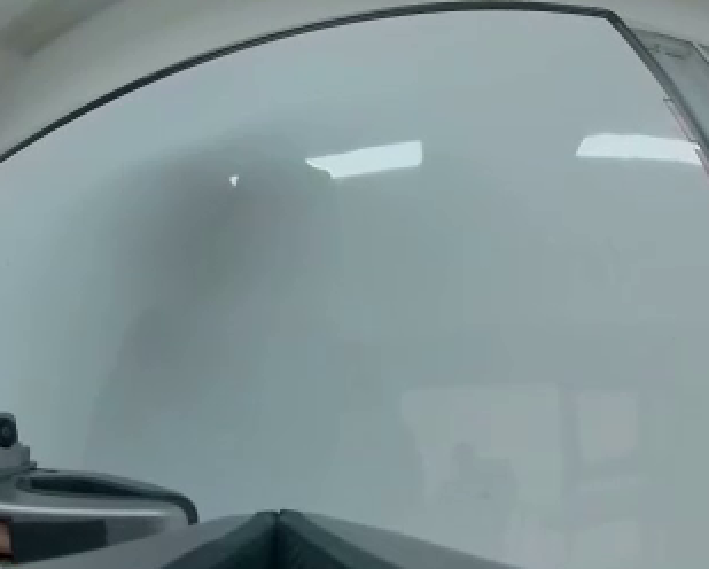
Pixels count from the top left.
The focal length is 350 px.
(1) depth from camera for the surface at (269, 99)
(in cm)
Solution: 34.8 centimetres
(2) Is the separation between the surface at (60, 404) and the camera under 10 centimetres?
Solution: no
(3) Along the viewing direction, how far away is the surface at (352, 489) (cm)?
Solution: 19.7 centimetres
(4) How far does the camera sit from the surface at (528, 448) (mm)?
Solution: 197 millimetres
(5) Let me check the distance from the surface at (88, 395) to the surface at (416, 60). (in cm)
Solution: 45.9 centimetres
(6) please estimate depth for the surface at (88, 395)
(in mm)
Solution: 238 millimetres
